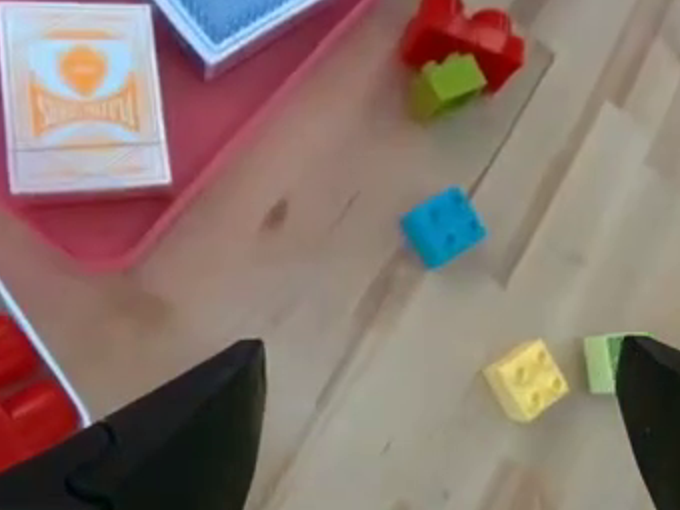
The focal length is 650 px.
From where the picture was taken, the surface at <107, 429> is about 7.5 centimetres away.
From the look of it, the surface at <633, 131> is 41.4 centimetres from the camera.
In terms of distance to the camera, between the surface at <115, 207> and the surface at <455, 115> the larger belongs to the surface at <455, 115>.
The segment joining the surface at <267, 303> and the surface at <633, 117> has a length of 27.4 centimetres.
The surface at <267, 303> sits 32.4 centimetres from the camera.
